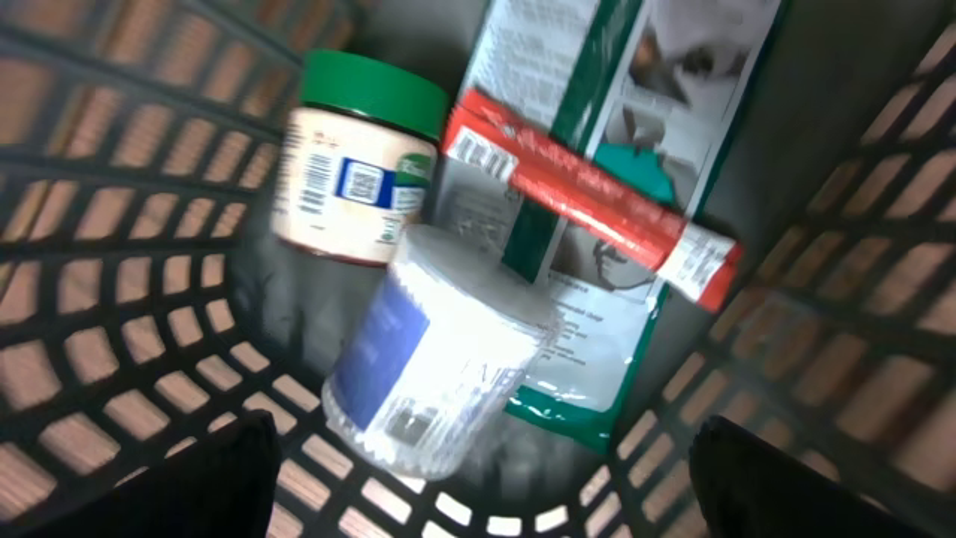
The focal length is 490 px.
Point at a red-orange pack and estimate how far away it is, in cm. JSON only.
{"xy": [692, 256], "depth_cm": 22.8}
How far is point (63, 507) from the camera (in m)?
0.155
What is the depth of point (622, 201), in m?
0.229
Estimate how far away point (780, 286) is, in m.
0.205
